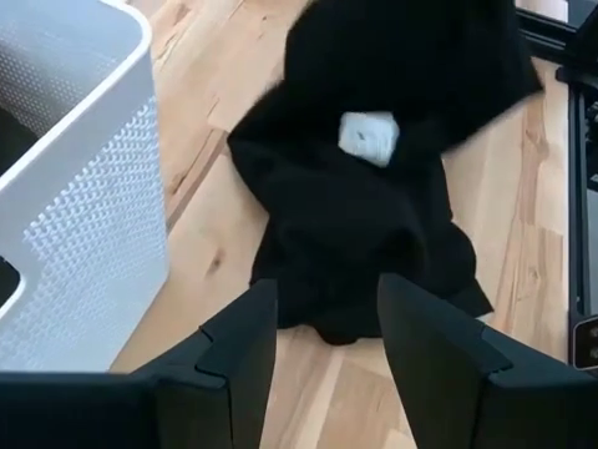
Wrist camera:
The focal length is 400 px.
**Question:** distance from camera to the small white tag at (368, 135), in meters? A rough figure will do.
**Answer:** 0.38 meters

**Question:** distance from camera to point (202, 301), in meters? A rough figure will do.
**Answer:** 0.34 meters

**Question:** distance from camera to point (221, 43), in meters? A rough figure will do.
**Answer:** 0.51 meters

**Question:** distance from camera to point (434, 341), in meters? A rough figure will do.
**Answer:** 0.07 meters

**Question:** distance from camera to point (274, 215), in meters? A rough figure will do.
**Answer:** 0.35 meters

